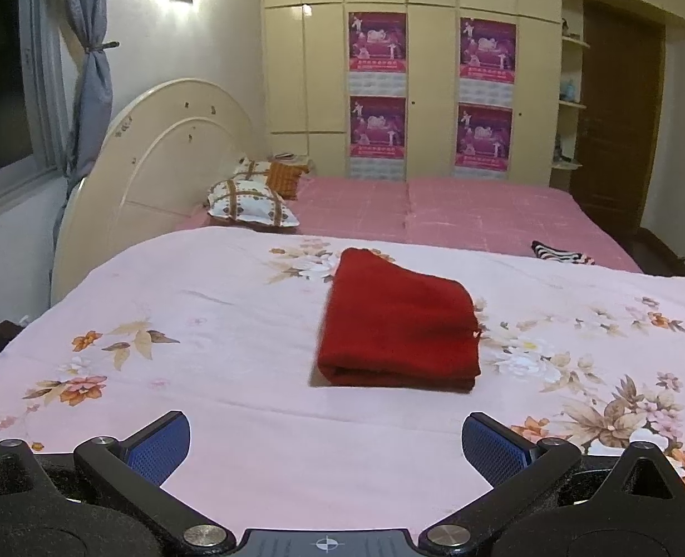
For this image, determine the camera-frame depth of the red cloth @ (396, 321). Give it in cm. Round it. 59 centimetres
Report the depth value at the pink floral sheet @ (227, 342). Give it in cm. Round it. 60 centimetres
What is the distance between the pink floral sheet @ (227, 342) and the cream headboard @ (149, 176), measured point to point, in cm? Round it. 118 centimetres
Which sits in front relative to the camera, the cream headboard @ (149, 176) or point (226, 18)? the cream headboard @ (149, 176)
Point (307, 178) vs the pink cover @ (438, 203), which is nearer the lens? the pink cover @ (438, 203)
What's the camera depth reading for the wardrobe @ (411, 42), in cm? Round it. 247 centimetres
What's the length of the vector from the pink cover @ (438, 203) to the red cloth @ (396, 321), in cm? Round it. 140 centimetres
